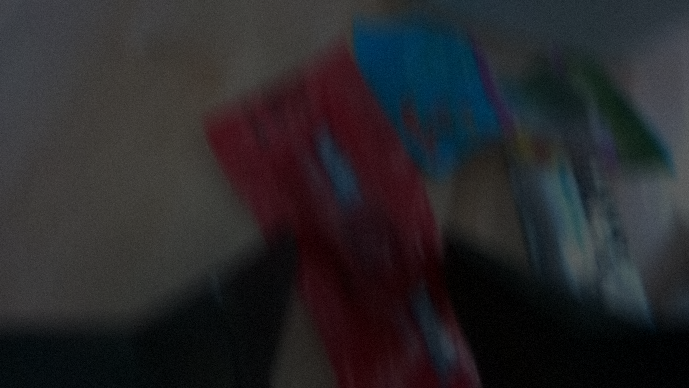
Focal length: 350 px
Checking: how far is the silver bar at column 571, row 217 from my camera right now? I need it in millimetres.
103
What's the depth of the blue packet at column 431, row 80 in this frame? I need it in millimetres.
111
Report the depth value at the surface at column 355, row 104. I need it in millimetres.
106
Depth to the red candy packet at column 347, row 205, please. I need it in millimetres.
97
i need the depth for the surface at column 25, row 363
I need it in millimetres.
34
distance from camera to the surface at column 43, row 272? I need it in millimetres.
94
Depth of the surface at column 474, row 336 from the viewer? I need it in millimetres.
88
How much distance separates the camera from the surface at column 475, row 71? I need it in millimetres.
113
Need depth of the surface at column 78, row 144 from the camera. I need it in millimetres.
105
